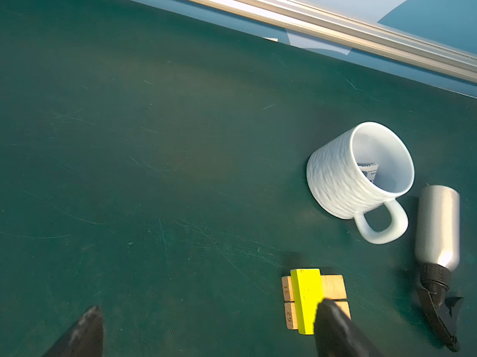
- the yellow-green block left or right of hand: Right.
- gripper advance to level with the yellow-green block: 6.0 inches.
